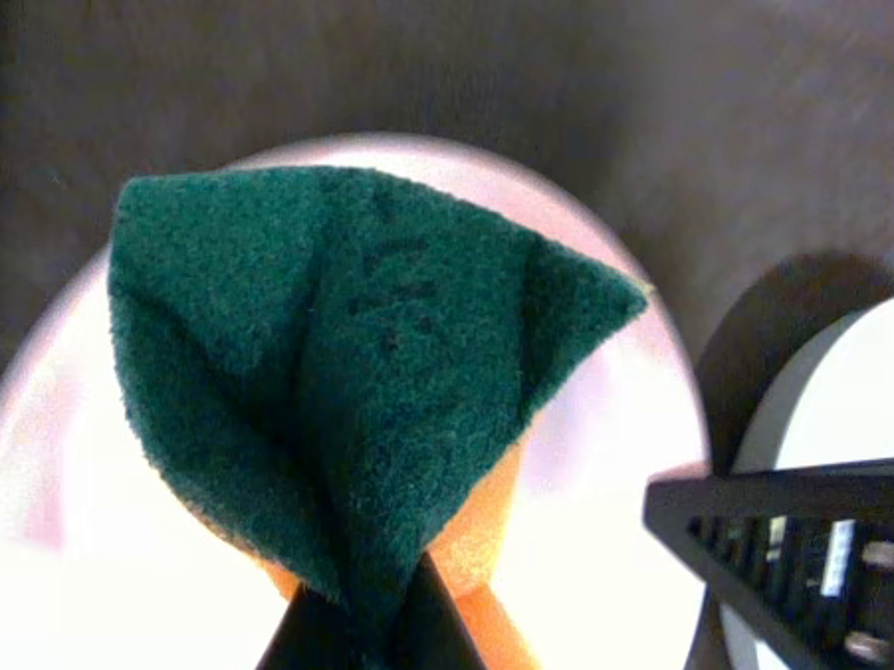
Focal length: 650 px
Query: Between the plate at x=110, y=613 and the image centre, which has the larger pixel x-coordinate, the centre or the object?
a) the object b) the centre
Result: b)
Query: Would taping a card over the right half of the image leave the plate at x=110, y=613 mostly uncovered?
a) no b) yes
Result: b)
